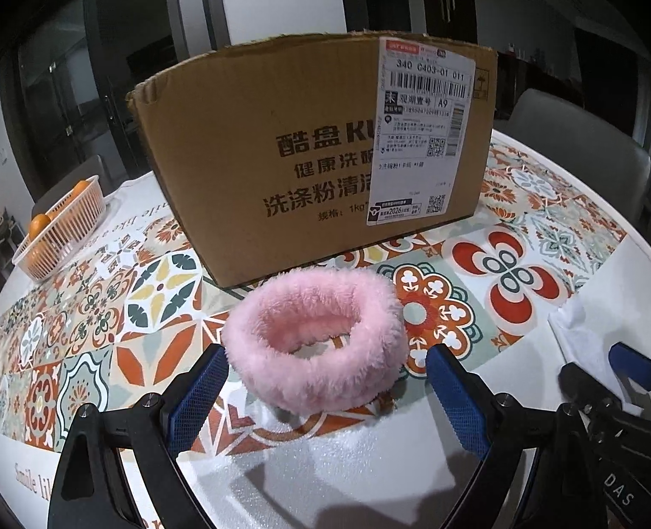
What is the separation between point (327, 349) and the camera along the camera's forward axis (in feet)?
0.463

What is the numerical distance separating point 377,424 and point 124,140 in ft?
5.515

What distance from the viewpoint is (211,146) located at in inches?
4.40

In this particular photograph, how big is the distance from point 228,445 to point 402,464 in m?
0.088

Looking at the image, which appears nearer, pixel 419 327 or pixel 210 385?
pixel 210 385

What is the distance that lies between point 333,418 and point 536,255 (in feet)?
0.672

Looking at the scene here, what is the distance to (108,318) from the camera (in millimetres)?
177

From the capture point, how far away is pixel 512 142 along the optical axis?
36.1 cm

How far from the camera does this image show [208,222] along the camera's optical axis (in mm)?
140

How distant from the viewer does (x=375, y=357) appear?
0.288ft

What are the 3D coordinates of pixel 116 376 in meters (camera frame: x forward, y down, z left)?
(0.135, 0.082, 0.158)

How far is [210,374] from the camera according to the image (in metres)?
0.091

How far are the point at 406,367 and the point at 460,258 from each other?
0.321ft

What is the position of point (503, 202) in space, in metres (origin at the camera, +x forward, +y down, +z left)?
(0.227, -0.068, -0.190)

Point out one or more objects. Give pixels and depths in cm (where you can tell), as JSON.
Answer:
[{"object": "cardboard box", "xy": [313, 156], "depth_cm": 13.4}, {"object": "fluffy pink headband ring", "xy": [315, 338]}]

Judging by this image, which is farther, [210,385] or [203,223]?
[203,223]

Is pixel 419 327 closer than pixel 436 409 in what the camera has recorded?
No

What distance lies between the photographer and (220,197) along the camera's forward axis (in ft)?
0.433
